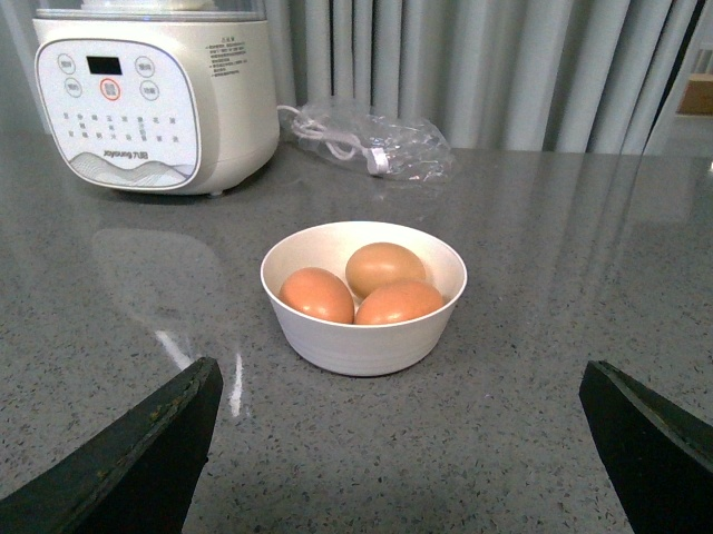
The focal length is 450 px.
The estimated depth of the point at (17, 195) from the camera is 47.5 cm.
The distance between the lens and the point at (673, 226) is 43.0 cm.
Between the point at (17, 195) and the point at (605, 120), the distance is 76.3 cm.
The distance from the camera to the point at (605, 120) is 64.3 cm.
